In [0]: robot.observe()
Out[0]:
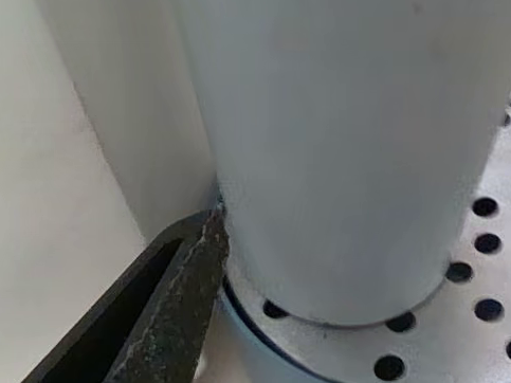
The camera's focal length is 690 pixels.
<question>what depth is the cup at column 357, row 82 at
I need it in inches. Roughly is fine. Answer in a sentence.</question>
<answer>The estimated depth of the cup at column 357, row 82 from the camera is 4 inches.</answer>
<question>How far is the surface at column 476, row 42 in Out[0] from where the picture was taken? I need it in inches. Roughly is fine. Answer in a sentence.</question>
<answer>The depth of the surface at column 476, row 42 in Out[0] is 4 inches.</answer>
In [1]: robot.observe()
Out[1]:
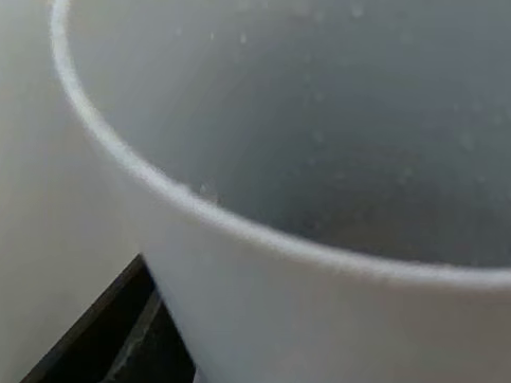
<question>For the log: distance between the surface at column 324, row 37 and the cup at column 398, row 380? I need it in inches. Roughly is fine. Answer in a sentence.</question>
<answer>The estimated distance from the cup at column 398, row 380 to the surface at column 324, row 37 is 2 inches.</answer>
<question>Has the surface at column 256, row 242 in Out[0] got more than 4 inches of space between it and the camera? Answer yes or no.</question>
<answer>Yes.</answer>
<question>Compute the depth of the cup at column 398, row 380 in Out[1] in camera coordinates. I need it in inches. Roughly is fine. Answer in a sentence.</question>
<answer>The picture puts the cup at column 398, row 380 in Out[1] at a depth of 2 inches.</answer>
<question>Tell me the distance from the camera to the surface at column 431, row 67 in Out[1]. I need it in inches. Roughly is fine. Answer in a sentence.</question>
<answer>Along the camera's viewing axis, the surface at column 431, row 67 in Out[1] is 4 inches out.</answer>
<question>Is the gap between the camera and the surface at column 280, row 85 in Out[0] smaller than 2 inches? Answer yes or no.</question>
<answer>No.</answer>
